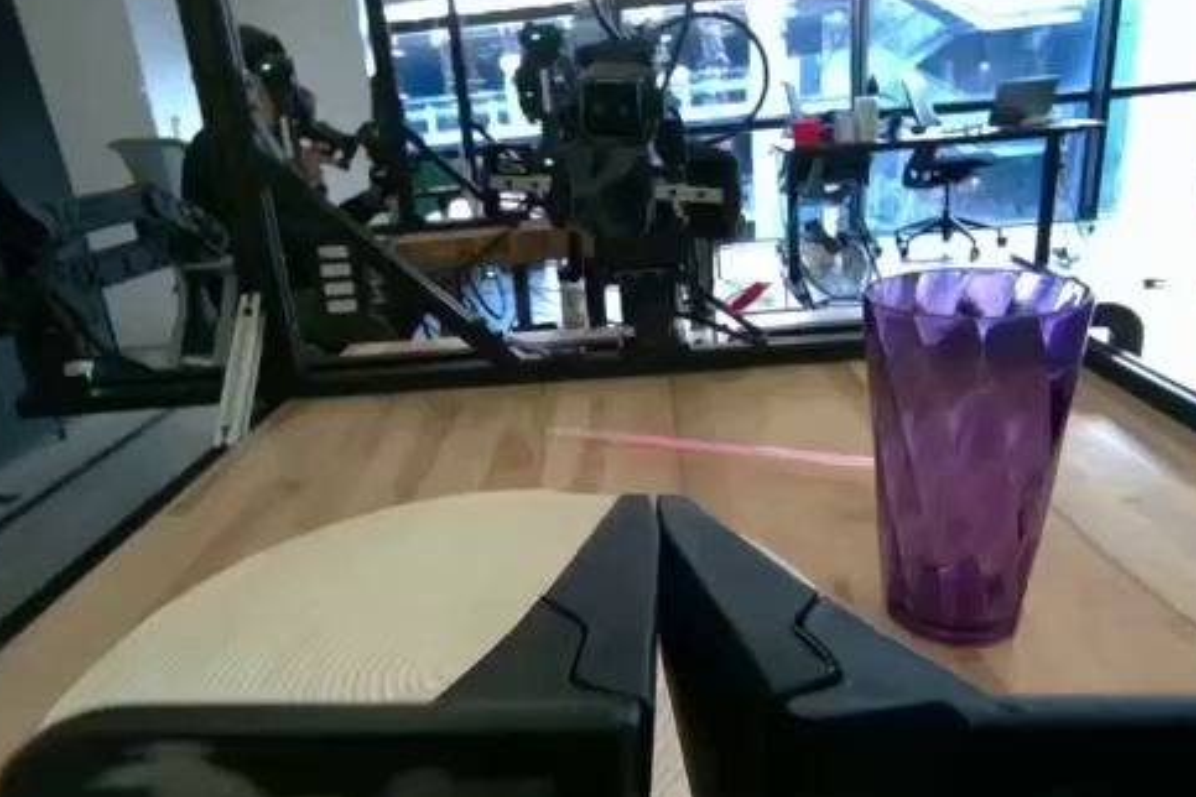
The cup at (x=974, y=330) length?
16.8 cm
